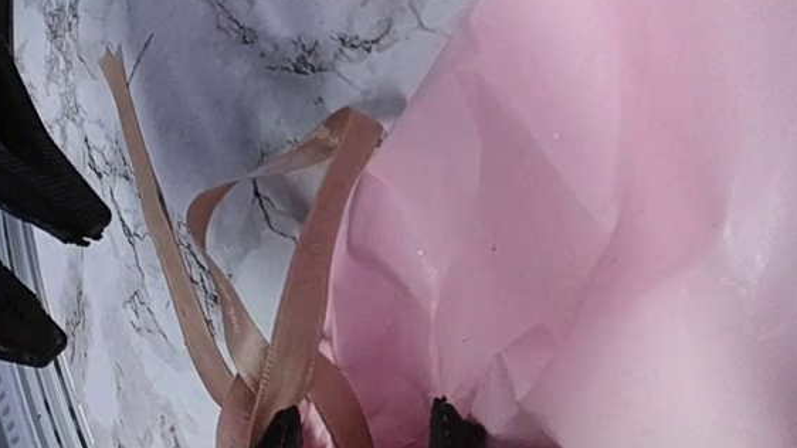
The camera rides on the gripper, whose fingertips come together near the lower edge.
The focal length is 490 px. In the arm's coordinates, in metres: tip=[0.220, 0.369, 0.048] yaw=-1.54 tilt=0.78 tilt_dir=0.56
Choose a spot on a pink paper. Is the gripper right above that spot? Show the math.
Pink paper: at (580, 247)
Spot straight below the gripper: (391, 415)
Error right in the picture ≈ 0.043 m
Error up in the picture ≈ 0.038 m
Picture right, in the arm's axes = (cos(yaw), sin(yaw)) = (cos(-1.54), sin(-1.54)) = (0.031, -1.000)
Picture up, in the arm's axes = (-sin(yaw), cos(yaw)) = (1.000, 0.031)
Move = error right * picture right + error up * picture up = 0.043 * (0.031, -1.000) + 0.038 * (1.000, 0.031) = (0.039, -0.042) m
Goal = tip + move = (0.220, 0.369) + (0.039, -0.042) = (0.259, 0.327) m
Length of the move = sqrt(0.039^2 + (-0.042)^2) = 0.057 m
Lined up (within 0.02 m)? 0.057 >= 0.02, so no
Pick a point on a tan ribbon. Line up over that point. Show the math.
Tan ribbon: at (281, 372)
Spot straight below the gripper: (391, 415)
Error right in the picture ≈ -0.021 m
Error up in the picture ≈ 0.011 m
Picture right, in the arm's axes = (cos(yaw), sin(yaw)) = (cos(-1.54), sin(-1.54)) = (0.031, -1.000)
Picture up, in the arm's axes = (-sin(yaw), cos(yaw)) = (1.000, 0.031)
Move = error right * picture right + error up * picture up = -0.021 * (0.031, -1.000) + 0.011 * (1.000, 0.031) = (0.010, 0.021) m
Goal = tip + move = (0.220, 0.369) + (0.010, 0.021) = (0.230, 0.390) m
Length of the move = sqrt(0.010^2 + 0.021^2) = 0.023 m
Lined up already (within 0.02 m)? 0.023 >= 0.02, so no
